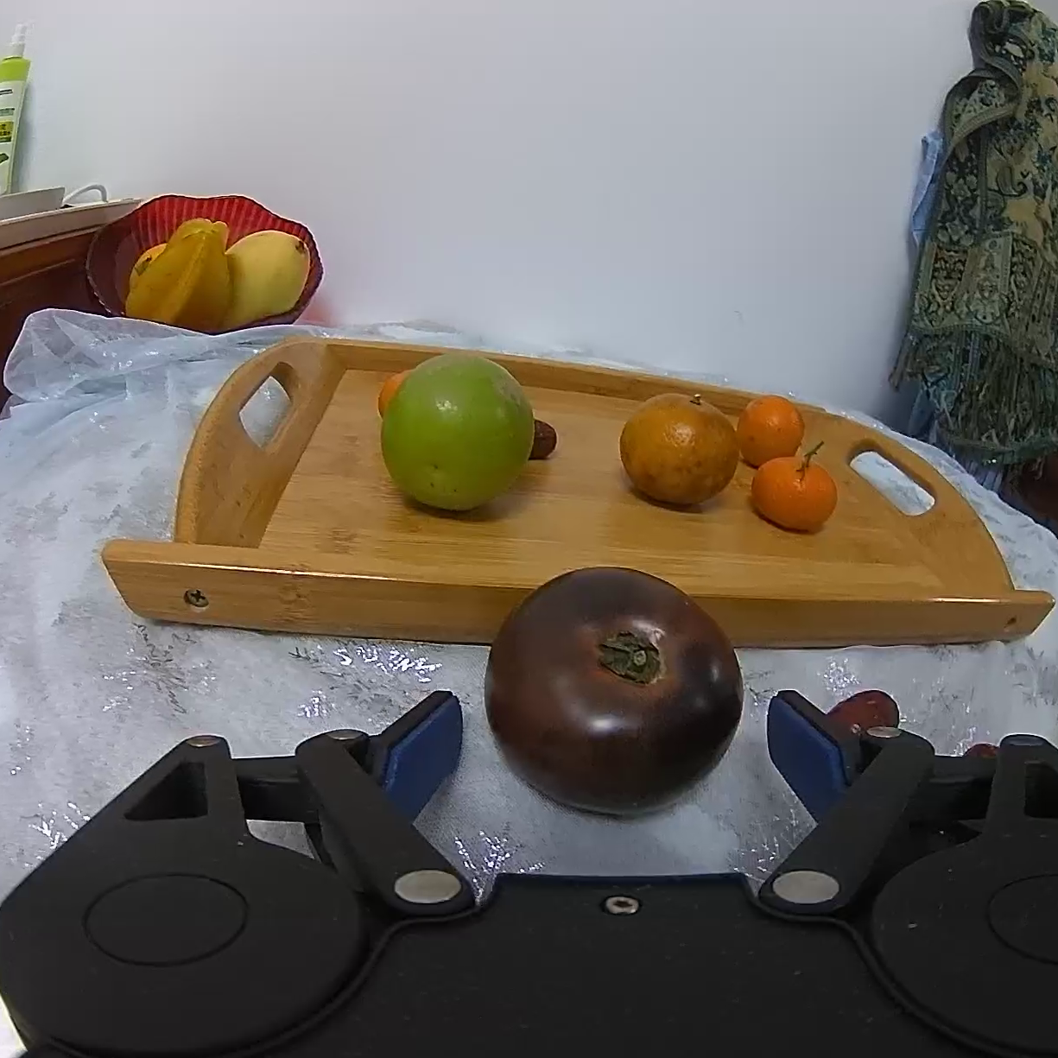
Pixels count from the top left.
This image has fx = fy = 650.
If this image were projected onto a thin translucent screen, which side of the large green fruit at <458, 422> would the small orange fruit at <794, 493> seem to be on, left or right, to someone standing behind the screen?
left
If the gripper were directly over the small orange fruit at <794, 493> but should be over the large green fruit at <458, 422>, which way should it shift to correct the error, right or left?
left
